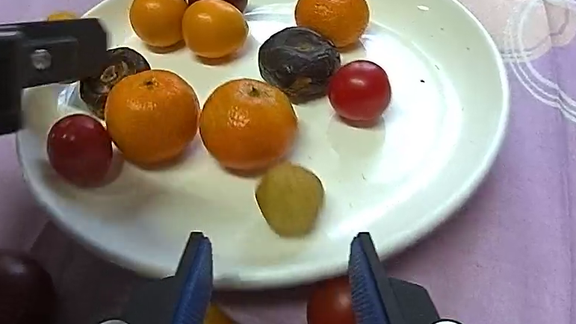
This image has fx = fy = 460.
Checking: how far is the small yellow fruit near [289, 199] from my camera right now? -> That's 17.9 cm.
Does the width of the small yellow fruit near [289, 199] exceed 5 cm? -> nope
